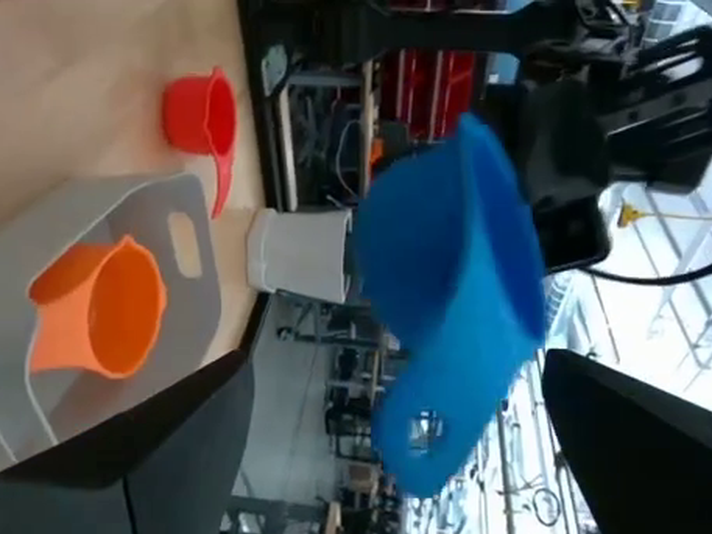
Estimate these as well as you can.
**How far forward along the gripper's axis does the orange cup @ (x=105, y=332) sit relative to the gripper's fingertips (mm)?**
208

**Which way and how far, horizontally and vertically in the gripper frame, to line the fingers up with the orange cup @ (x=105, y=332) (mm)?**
left: 174; down: 94

